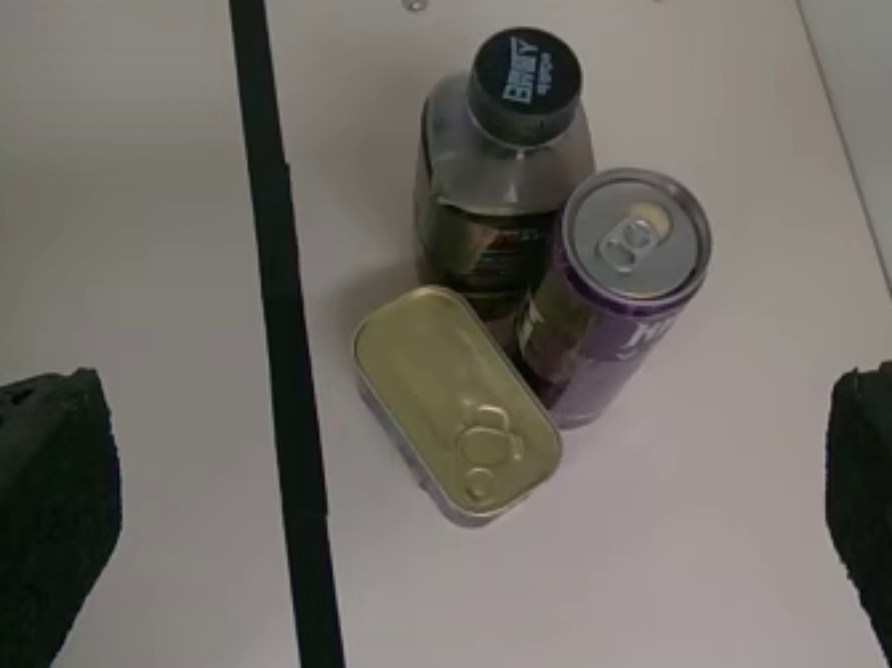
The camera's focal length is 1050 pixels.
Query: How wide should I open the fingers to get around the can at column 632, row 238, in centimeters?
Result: 5.2 centimetres
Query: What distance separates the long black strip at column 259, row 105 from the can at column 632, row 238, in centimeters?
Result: 25.4 centimetres
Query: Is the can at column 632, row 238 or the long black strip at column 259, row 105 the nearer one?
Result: the can
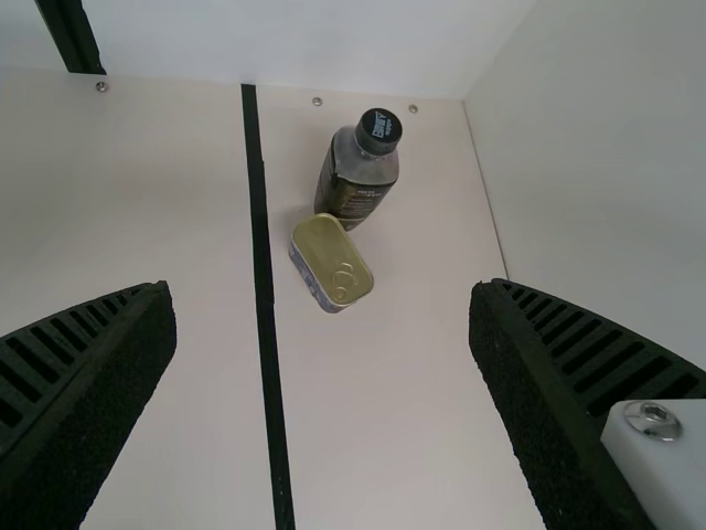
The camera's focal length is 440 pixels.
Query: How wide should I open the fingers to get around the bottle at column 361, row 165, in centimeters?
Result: 7.1 centimetres
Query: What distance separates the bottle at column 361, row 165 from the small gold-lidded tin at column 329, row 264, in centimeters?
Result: 10.9 centimetres
